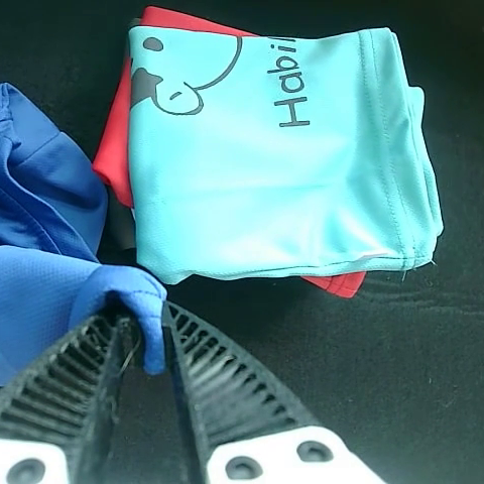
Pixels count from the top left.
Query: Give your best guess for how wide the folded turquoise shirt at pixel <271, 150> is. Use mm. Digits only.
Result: 165
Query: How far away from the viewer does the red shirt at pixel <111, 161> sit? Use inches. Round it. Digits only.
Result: 10
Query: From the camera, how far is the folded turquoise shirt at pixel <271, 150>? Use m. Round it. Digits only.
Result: 0.25
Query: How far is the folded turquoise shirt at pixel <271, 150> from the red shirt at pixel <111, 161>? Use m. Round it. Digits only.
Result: 0.09
